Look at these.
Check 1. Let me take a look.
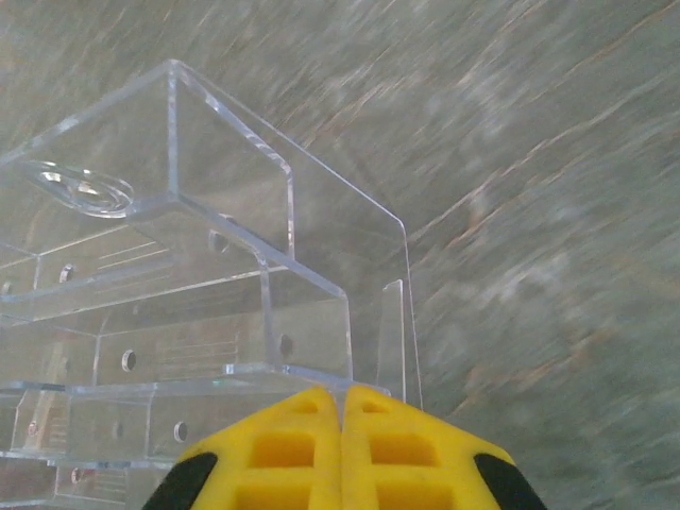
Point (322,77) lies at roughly 7.1 inches from the camera.
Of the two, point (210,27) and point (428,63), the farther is point (210,27).
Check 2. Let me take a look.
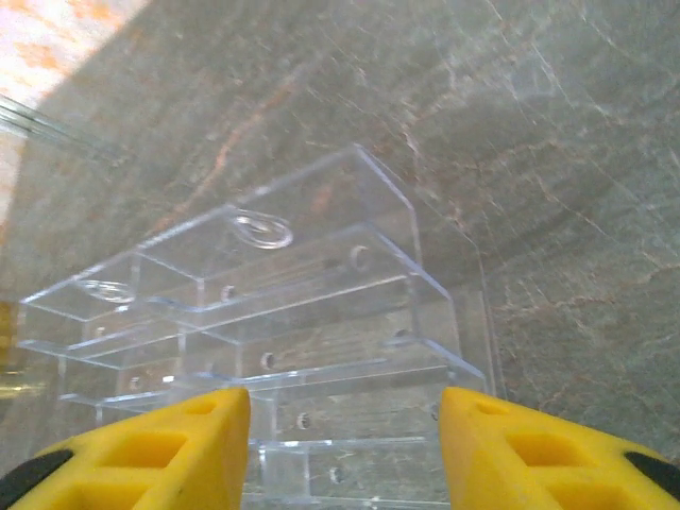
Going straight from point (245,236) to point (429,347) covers 3.7 inches.
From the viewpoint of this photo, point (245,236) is 6.0 inches away.
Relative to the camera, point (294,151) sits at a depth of 10.5 inches.
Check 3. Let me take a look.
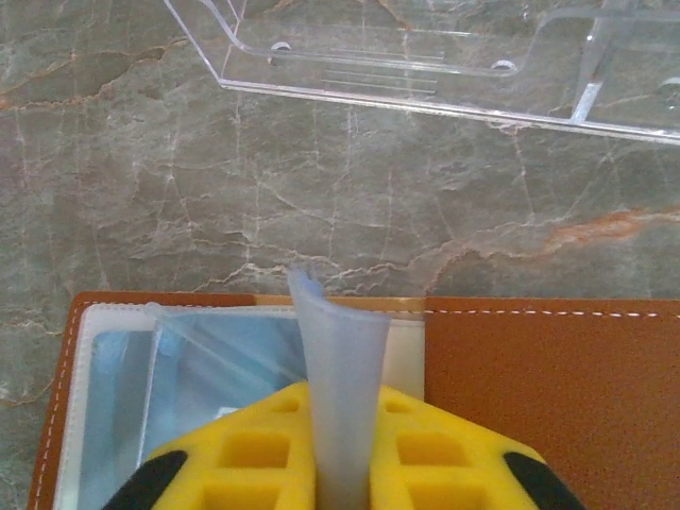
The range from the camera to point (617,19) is 3.9 inches.
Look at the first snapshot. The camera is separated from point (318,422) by 2.9 inches.
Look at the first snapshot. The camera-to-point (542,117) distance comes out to 5.2 inches.
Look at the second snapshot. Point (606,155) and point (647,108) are 0.9 inches apart.
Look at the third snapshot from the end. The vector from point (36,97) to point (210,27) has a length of 7.6 inches.
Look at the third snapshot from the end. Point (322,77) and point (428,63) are 1.9 inches apart.
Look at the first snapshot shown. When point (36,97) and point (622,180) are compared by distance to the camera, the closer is point (622,180).
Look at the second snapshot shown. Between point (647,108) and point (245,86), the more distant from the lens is point (245,86).
